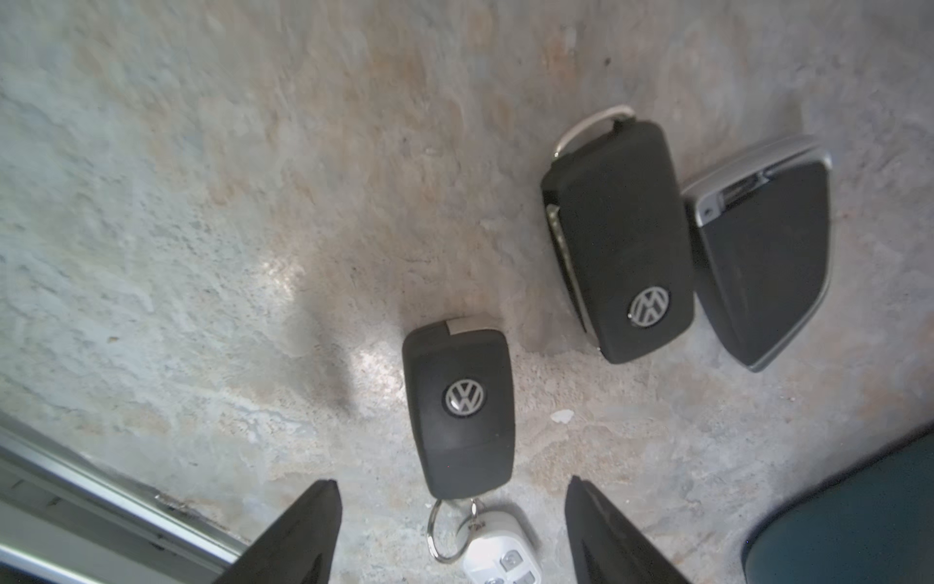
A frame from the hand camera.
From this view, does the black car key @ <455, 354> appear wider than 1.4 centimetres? Yes.
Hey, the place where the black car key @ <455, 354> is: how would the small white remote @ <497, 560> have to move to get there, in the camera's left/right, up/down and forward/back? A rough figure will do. 2 centimetres to the left, 9 centimetres up, 5 centimetres back.
